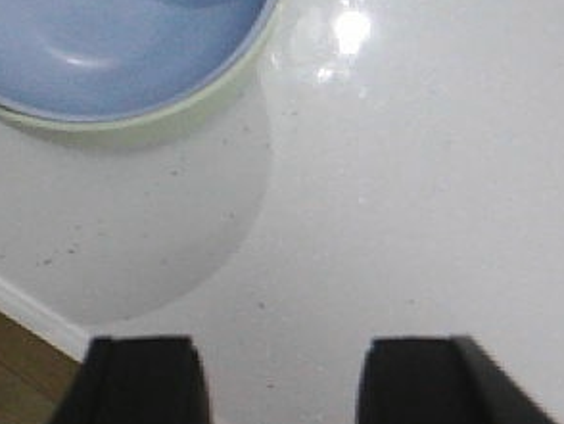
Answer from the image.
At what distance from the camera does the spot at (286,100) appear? Depth: 37.3 centimeters.
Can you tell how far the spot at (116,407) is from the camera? Around 9.9 centimeters.
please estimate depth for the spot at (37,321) The depth is 34.0 centimeters.
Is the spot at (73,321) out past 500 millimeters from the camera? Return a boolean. False
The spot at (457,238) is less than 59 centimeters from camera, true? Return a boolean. True
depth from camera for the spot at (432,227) Looks like 35.4 centimeters.
